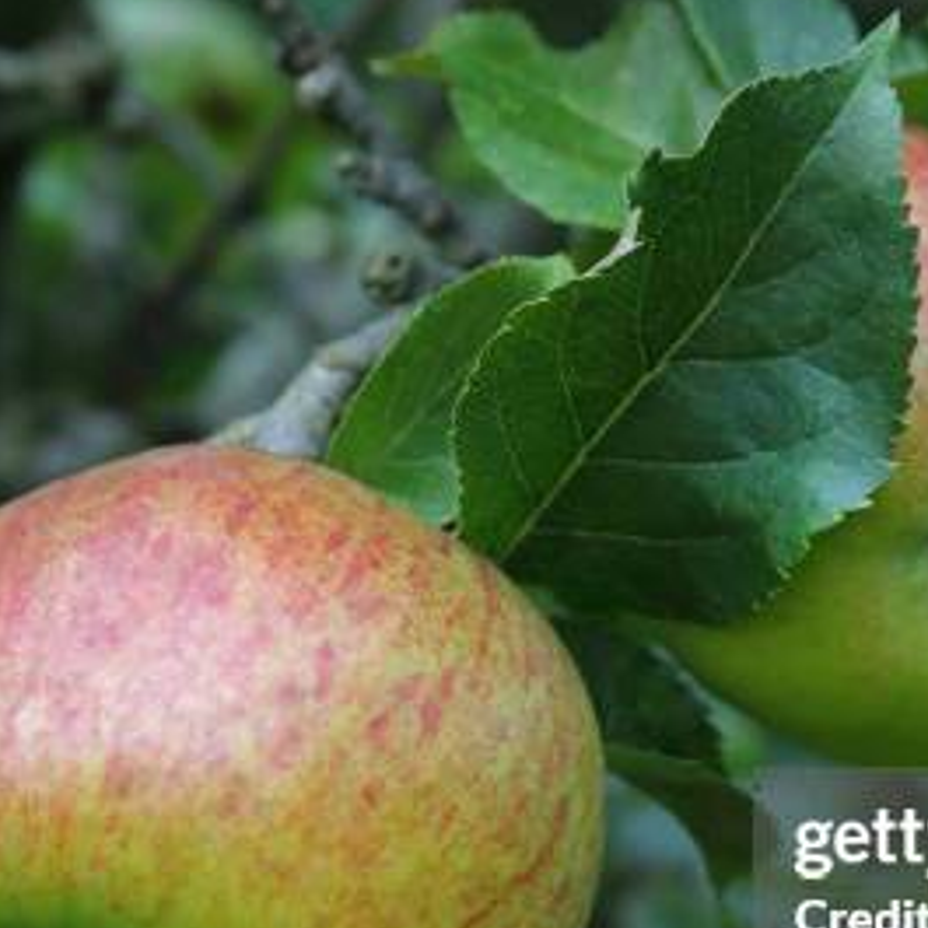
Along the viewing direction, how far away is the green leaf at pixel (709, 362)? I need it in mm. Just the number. 435
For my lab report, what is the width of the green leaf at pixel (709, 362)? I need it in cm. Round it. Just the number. 4
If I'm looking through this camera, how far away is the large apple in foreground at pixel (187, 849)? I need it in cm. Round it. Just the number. 40
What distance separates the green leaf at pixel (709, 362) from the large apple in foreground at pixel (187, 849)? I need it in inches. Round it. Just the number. 3
